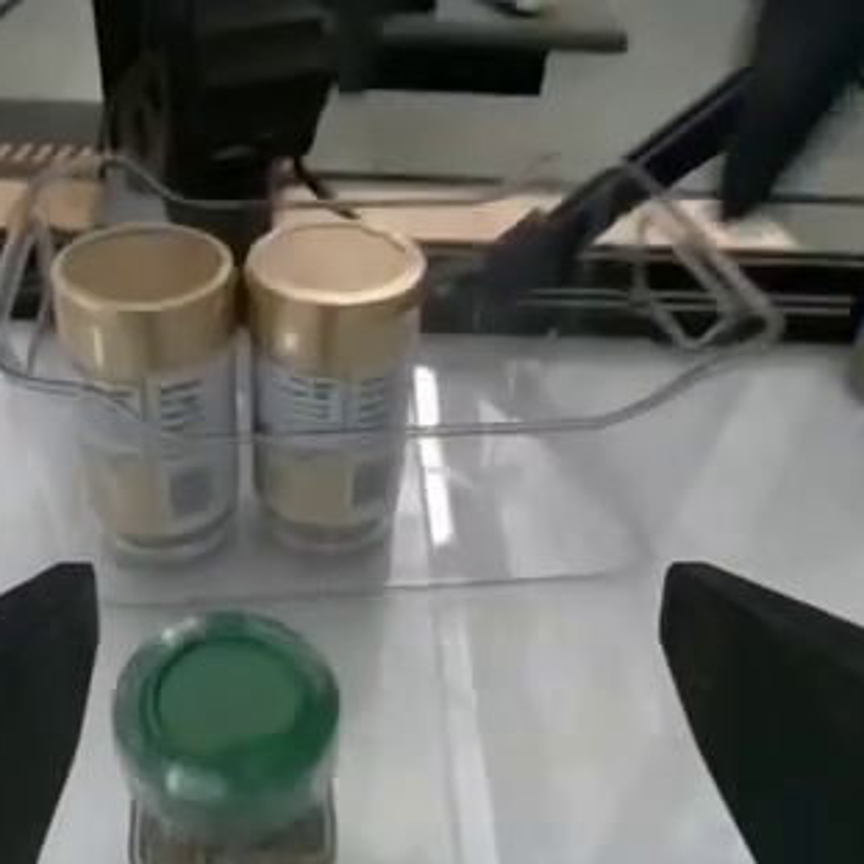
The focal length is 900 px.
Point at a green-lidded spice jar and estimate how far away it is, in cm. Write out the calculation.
Location: (223, 723)
Opposite edges: (129, 773), (331, 773)
Apparent span = 331 - 129 = 202 px
Real span ~ 3.8 cm
Depth = focal length * real span / apparent span = 900 * 3.8 / 202 = 16.9 cm
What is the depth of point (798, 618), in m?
0.09
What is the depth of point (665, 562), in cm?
35.4
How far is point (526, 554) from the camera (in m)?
0.35
